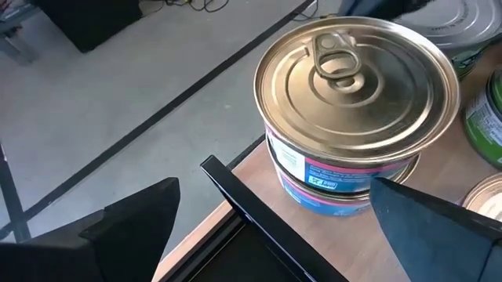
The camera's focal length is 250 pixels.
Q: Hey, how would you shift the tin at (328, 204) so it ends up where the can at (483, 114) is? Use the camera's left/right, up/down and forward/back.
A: right: 10.4 centimeters / up: 5.3 centimeters / forward: 1.7 centimeters
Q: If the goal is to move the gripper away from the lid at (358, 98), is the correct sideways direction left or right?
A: left
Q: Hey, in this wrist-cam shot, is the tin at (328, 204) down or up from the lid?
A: down
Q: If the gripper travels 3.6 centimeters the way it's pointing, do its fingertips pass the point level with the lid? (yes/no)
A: yes
